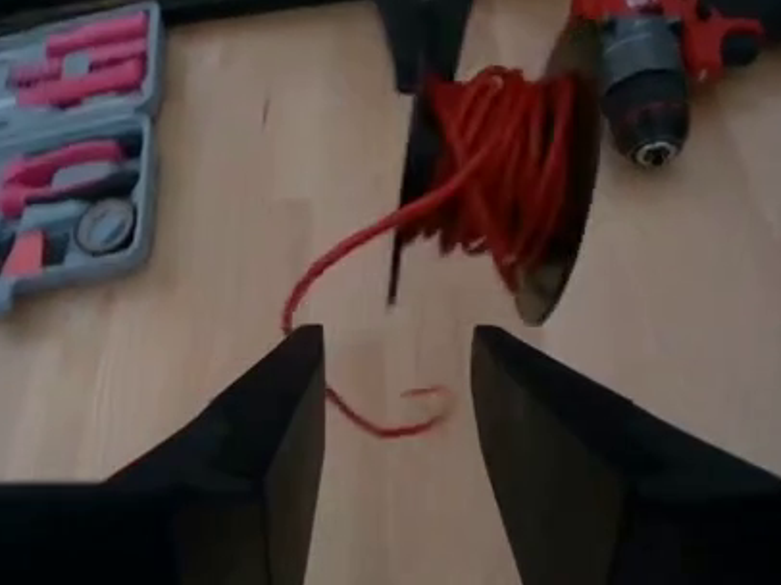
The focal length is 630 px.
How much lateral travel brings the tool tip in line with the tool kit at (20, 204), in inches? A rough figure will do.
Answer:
left by 9in
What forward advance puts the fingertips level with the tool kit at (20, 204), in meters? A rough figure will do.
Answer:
0.31m
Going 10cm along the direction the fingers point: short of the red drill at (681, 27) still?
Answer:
yes
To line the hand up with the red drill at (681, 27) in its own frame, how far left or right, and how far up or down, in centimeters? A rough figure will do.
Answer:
right by 19cm, then up by 5cm
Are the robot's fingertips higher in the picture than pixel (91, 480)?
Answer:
yes
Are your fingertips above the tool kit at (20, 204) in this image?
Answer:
no
